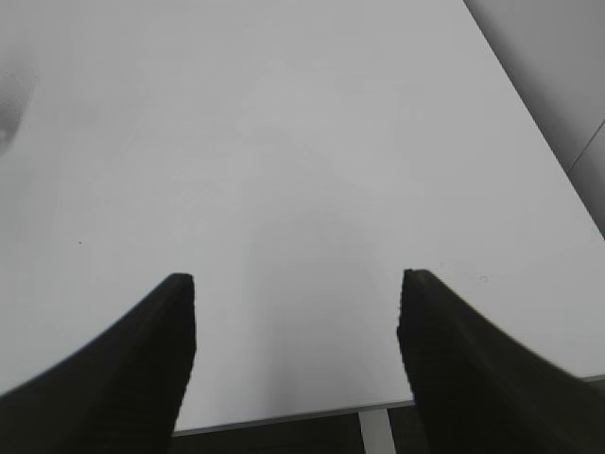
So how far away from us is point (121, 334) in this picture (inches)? Its depth is about 3.4 in.
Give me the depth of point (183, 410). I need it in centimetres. Depth: 32.0 cm.
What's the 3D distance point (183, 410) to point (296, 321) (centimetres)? The distance is about 10.0 cm.
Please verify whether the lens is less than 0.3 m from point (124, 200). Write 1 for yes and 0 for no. 0
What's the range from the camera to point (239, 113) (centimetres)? Roughly 49.5 cm from the viewpoint.
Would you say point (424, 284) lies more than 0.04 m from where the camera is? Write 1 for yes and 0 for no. 1
